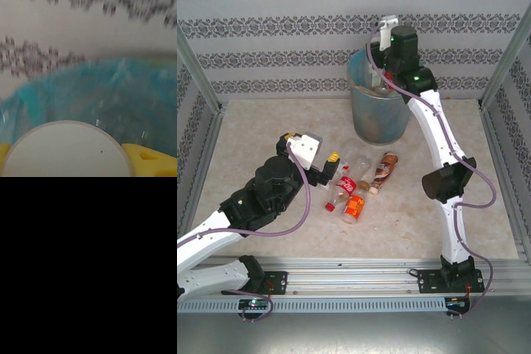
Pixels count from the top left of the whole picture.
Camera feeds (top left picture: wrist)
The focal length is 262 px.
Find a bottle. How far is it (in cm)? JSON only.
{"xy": [63, 167], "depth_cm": 7.9}
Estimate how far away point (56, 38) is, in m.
0.306
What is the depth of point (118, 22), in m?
0.265
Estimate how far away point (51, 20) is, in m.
0.292
